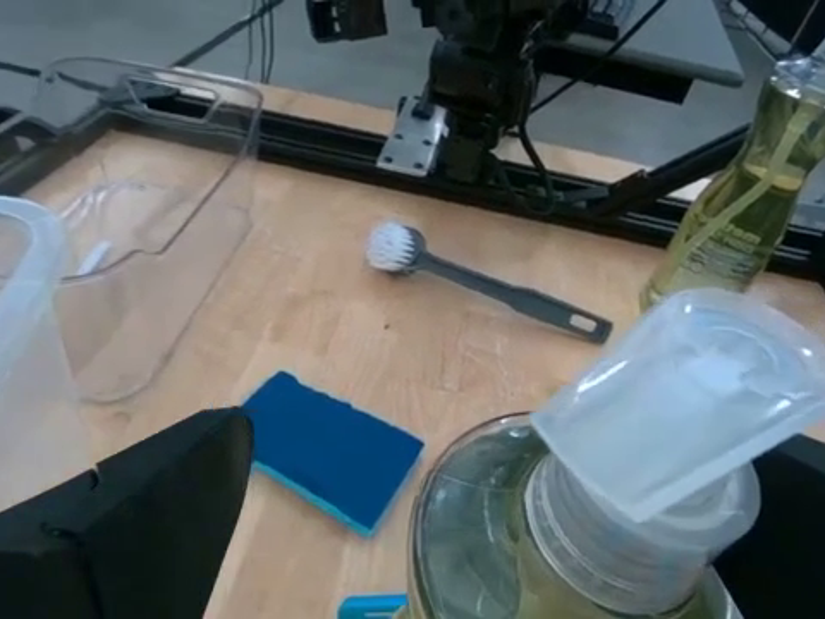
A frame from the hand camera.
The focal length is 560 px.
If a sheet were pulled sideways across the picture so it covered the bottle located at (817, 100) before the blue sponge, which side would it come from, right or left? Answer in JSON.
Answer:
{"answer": "right"}
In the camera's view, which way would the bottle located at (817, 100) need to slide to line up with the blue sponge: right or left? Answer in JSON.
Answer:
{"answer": "left"}
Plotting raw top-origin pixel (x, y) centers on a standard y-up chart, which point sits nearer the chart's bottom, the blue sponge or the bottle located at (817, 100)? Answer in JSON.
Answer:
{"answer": "the bottle"}
